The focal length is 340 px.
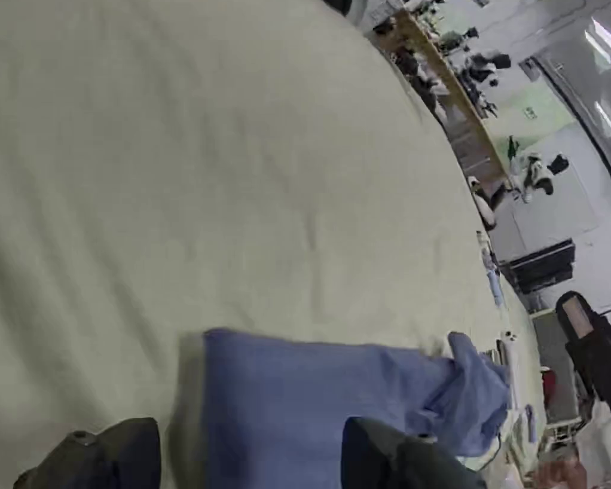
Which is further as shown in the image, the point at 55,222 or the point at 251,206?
the point at 251,206

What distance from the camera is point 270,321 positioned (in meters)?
0.201

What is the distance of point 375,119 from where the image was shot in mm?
550

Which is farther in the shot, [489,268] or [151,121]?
[489,268]

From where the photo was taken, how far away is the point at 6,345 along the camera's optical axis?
8.8 centimetres

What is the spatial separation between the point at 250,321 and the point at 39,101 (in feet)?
0.561

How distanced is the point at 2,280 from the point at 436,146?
1.023m

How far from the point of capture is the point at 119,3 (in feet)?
0.676

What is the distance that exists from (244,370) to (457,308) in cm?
46.9

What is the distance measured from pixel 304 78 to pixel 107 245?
13.53 inches

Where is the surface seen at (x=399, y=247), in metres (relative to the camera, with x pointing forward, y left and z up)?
(0.403, -0.113, -0.002)

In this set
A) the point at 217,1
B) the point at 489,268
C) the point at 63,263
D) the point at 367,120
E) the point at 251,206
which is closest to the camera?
the point at 63,263

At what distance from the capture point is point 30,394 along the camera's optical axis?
8.9 centimetres

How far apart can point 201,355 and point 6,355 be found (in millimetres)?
92

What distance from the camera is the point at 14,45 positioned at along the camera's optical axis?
0.125m

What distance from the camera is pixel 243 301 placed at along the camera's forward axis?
0.625 feet

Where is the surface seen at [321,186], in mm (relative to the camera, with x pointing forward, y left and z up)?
(311, -16, 53)

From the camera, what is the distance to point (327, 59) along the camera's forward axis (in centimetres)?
51.3

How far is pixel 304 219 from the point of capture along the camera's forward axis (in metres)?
0.269

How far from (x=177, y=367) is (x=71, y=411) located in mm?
55

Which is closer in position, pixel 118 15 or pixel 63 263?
pixel 63 263

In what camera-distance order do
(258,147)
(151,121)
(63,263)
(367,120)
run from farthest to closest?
(367,120) > (258,147) > (151,121) > (63,263)

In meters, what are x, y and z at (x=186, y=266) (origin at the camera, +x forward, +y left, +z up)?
(0.169, 0.062, -0.011)
